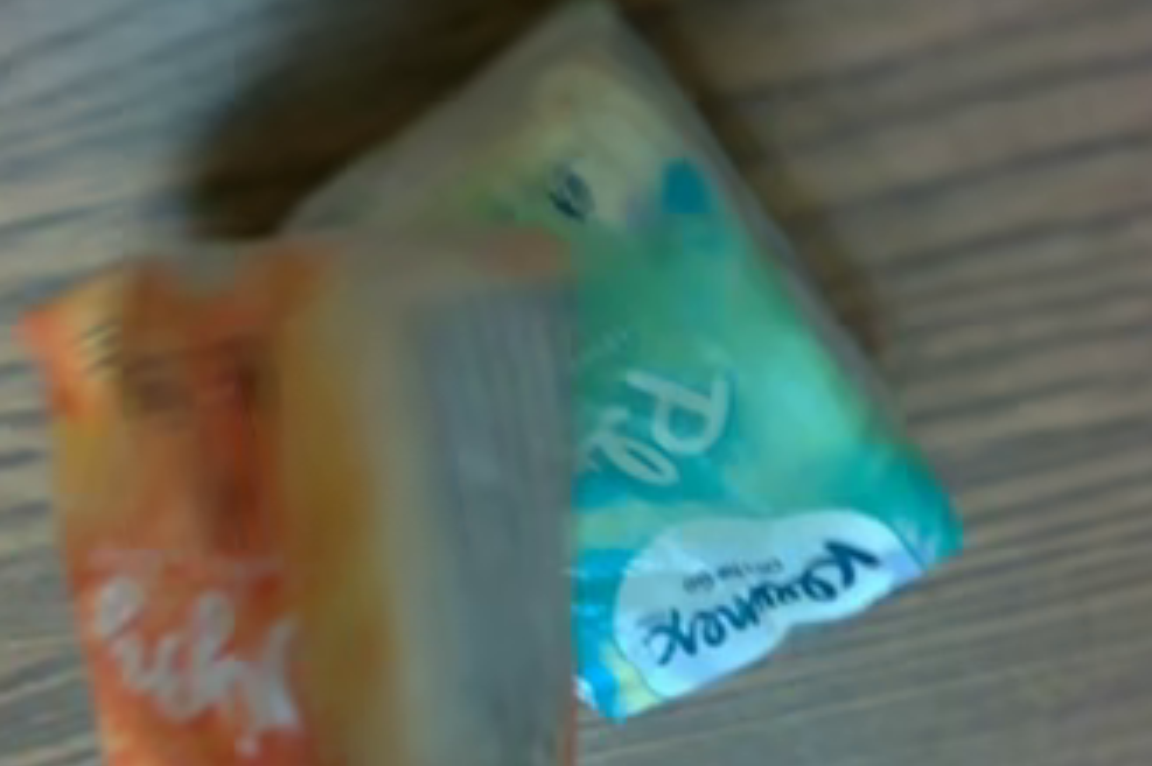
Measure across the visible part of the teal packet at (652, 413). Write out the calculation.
True size: about 7.0 cm
Edge pixels: (456, 96), (787, 632)
Apparent size = sqrt((787 - 456)^2 + (632 - 96)^2) = 630 px
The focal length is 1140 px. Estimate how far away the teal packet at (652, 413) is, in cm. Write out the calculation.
Distance = focal length * true size / apparent size = 1140 * 7.0 / 630 = 12.7 cm
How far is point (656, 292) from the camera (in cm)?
10.9
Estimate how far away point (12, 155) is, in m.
0.133
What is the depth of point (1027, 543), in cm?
16.1
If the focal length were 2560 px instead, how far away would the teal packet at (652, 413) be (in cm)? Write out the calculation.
Distance = focal length * true size / apparent size = 2560 * 7.0 / 630 = 28.4 cm
